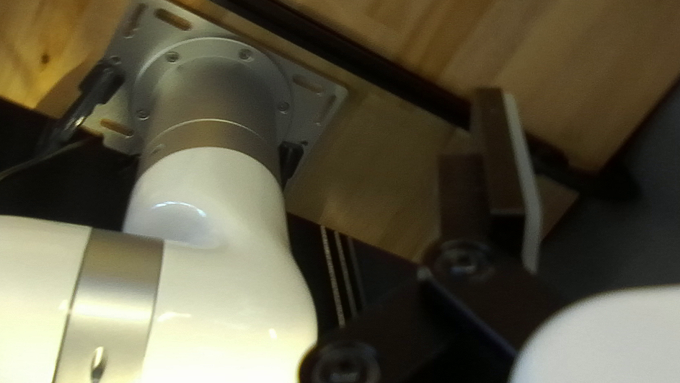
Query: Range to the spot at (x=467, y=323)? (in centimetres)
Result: 9.6 cm
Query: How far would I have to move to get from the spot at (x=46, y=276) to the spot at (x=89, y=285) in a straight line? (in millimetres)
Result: 19 mm
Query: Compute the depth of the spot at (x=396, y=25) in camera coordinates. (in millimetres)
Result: 616 mm
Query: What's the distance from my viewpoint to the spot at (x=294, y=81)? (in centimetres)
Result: 63.1 cm
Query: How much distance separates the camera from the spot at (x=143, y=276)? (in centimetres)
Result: 37.2 cm
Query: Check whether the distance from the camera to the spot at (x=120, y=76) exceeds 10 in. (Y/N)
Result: Y
